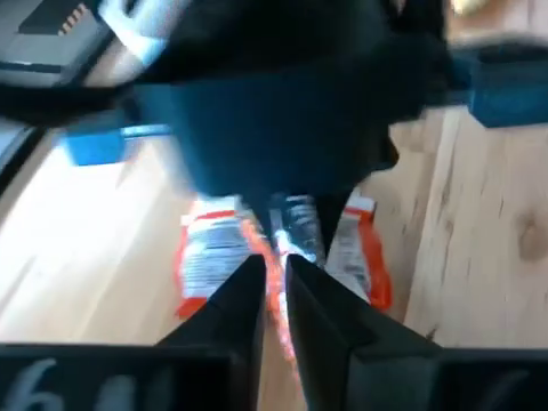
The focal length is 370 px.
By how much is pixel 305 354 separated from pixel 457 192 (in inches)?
9.20

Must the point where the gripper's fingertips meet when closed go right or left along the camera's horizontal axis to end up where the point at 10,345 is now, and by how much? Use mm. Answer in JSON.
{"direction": "left", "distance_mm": 27}

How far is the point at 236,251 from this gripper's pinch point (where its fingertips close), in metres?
0.142

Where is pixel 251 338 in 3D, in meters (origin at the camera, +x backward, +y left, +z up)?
(-0.061, 0.004, -0.022)

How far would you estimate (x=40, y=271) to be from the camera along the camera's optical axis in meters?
0.315

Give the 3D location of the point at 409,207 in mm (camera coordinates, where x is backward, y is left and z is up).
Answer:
(-279, -98, -1)

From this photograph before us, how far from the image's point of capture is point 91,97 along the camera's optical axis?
0.409 ft

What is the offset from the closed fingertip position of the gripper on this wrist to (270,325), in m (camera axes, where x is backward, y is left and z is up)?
(-0.143, 0.005, -0.062)

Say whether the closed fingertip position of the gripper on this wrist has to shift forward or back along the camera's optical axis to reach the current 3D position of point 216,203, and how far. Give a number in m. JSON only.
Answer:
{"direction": "forward", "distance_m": 0.160}

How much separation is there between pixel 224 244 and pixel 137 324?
0.096 metres

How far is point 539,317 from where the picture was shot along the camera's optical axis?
226 mm

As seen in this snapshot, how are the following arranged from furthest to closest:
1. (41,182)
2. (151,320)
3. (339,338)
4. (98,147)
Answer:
(41,182) > (151,320) > (98,147) > (339,338)

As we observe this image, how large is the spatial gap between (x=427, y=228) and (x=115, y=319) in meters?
0.241

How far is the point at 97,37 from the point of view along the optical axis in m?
0.474

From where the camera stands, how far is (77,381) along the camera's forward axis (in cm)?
3.4

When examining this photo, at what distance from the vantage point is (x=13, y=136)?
401mm

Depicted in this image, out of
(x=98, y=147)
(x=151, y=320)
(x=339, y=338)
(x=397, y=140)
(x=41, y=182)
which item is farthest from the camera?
(x=41, y=182)

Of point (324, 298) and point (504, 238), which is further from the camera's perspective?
point (504, 238)

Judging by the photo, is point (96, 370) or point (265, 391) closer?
point (96, 370)

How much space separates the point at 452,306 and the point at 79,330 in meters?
0.270

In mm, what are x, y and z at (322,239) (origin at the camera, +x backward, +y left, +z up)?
(-163, -21, -15)

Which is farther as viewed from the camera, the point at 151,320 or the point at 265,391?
the point at 151,320

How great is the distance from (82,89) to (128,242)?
21.2 cm

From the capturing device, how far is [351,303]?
7.6cm

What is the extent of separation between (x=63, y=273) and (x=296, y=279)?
292 millimetres

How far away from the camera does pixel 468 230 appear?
26.1cm

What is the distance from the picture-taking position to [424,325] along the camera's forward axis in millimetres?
236
